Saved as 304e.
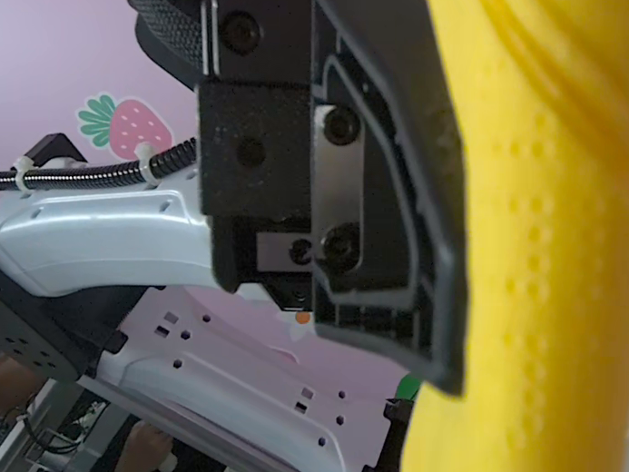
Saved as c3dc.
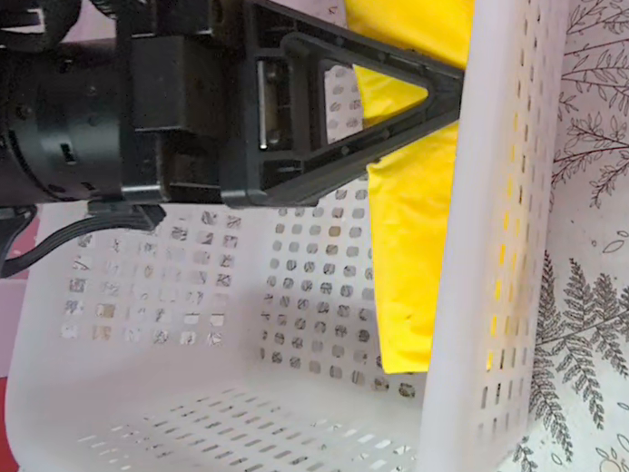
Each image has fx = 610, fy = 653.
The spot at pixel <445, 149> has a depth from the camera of 219 mm.
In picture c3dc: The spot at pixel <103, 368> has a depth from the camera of 349 mm.
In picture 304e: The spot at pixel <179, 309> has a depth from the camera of 456 mm.
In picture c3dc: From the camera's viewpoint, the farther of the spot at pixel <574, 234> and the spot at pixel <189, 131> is the spot at pixel <574, 234>.
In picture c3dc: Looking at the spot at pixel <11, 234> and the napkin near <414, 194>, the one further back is the spot at pixel <11, 234>.
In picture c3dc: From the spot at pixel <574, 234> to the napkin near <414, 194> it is 73 mm.
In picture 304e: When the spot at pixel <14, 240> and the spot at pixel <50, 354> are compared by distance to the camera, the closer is the spot at pixel <14, 240>.
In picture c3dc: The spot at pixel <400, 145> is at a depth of 215 mm.
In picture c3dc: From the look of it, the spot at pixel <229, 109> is 215 mm from the camera.
